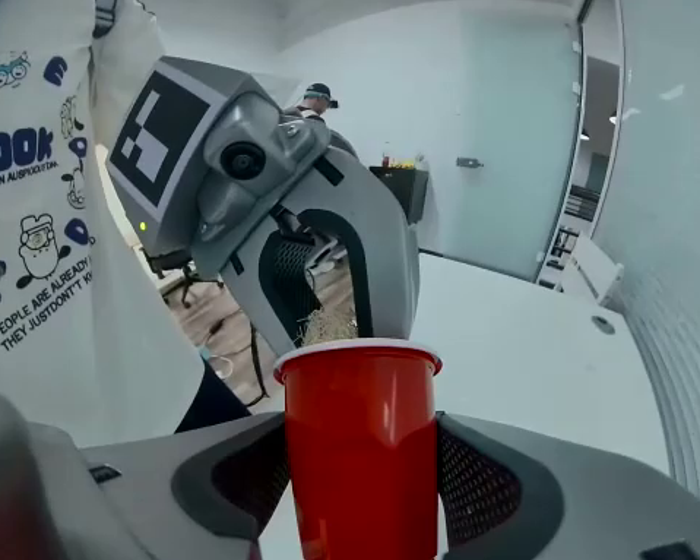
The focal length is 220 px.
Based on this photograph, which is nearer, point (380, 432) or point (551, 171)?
point (380, 432)

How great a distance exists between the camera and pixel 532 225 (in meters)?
1.43

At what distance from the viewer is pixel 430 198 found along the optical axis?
1.90 m

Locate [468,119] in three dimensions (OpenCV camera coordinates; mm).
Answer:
(901, -1298, 1413)

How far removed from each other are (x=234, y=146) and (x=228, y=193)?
2.3 centimetres

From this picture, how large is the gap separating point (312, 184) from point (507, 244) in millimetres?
2065

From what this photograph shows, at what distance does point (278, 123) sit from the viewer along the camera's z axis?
0.08 meters

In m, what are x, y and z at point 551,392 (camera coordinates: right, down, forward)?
(0.292, 0.159, 0.220)

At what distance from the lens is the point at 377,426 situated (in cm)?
6.9

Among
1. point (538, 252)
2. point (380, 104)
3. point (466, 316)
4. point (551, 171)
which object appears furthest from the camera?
point (380, 104)

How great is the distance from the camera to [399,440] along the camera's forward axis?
6.8 centimetres

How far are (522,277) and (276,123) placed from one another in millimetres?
2201

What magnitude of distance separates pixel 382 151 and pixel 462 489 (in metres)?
2.34

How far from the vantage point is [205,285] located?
198.6cm

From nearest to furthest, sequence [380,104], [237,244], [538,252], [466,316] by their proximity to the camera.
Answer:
1. [237,244]
2. [466,316]
3. [538,252]
4. [380,104]

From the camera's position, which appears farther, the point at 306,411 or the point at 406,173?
the point at 406,173

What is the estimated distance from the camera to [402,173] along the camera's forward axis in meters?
1.69

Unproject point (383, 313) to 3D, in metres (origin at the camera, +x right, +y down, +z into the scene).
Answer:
(0.013, 0.013, 0.086)

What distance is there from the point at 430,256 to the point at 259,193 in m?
0.57

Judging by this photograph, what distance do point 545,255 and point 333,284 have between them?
1820 millimetres

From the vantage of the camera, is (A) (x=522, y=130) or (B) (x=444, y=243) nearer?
(A) (x=522, y=130)

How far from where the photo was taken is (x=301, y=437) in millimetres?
75

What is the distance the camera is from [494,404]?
23.1cm
